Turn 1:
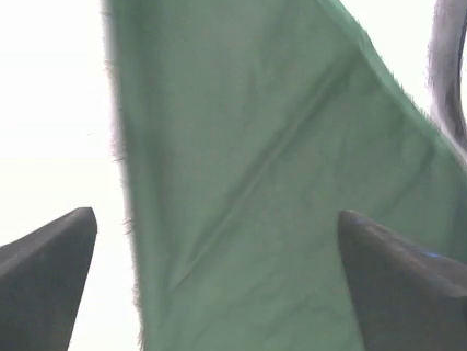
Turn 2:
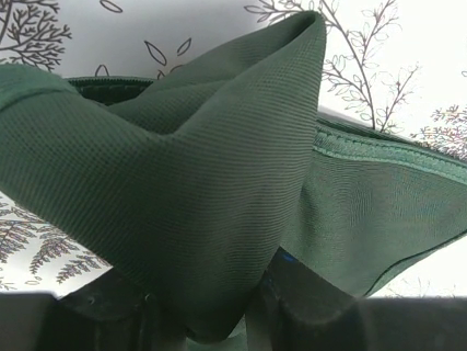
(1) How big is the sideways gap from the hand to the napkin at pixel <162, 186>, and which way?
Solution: Seen from the wrist camera, the napkin at pixel <162, 186> is offset from the fingertips by 0.8 centimetres to the left.
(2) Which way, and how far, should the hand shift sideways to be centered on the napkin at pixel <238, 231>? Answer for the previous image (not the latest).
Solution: The lateral move that lines the hand up with the napkin at pixel <238, 231> is 1.4 centimetres to the right.
